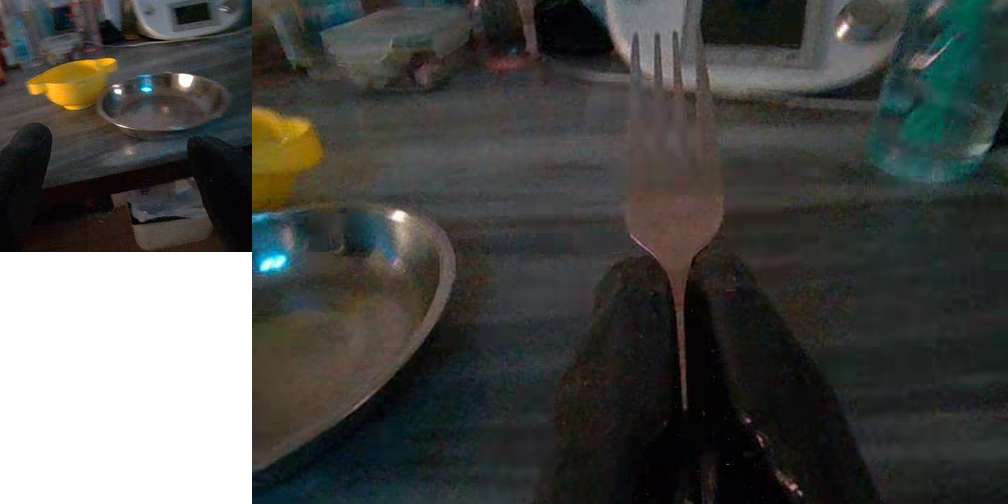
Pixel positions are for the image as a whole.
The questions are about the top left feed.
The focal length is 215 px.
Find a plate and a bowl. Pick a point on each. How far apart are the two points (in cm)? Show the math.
Plate: at (165, 105), depth ≈ 28.8 cm
Bowl: at (73, 84), depth ≈ 28.8 cm
Difference across the image ≈ 12.6 cm
Depth difference = 28.8 - 28.8 = 0.0 cm
Total distance = sqrt(difference across the image^2 + depth difference^2) = sqrt(12.6^2 + 0.0^2) = 12.6 cm
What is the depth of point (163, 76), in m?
0.31
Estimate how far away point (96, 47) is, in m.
0.61
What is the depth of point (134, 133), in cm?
23.1
